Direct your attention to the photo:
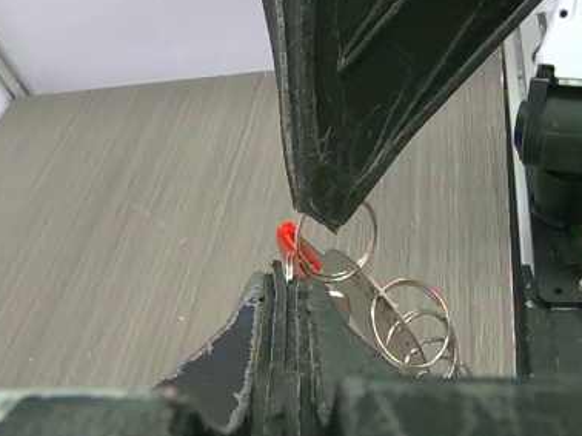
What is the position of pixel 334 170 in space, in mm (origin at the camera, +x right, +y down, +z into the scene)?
(10, -11, 142)

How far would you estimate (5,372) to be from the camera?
1.871 ft

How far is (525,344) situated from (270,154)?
34.3 centimetres

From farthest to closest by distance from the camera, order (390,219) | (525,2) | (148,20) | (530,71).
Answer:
(148,20)
(530,71)
(390,219)
(525,2)

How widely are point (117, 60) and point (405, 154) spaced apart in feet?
1.526

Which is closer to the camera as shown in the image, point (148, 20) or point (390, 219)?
point (390, 219)

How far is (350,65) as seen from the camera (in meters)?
0.136

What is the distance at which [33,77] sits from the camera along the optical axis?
919mm

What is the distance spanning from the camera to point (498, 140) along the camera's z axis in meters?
0.599

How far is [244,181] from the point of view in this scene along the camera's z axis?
2.163 feet

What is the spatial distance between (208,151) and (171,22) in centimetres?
21.1

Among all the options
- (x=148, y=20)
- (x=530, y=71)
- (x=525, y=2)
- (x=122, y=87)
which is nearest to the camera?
(x=525, y=2)

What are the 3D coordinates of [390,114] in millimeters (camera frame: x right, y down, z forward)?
(24, -24, 143)

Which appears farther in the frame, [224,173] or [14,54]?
[14,54]

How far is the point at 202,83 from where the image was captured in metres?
0.809

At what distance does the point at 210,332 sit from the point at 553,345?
28.3 centimetres

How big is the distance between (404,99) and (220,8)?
67.9 centimetres

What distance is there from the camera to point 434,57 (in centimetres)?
14.3

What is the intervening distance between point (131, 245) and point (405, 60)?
1.767 ft

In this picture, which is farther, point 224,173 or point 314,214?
point 224,173

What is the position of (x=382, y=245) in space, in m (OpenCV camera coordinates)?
(0.084, 0.025, 0.551)

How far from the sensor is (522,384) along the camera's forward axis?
3.5cm

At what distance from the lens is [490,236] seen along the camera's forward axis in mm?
526
